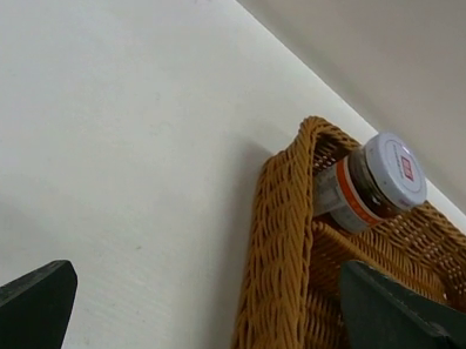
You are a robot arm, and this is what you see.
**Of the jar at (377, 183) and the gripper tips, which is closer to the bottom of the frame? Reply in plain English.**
The gripper tips are closer to the bottom edge than the jar at (377, 183).

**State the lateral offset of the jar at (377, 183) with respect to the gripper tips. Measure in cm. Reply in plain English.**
11.8 centimetres to the right to line up with the jar at (377, 183).

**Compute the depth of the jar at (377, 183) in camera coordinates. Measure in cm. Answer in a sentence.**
The camera is 32.7 centimetres from the jar at (377, 183).

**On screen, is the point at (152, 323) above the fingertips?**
No.

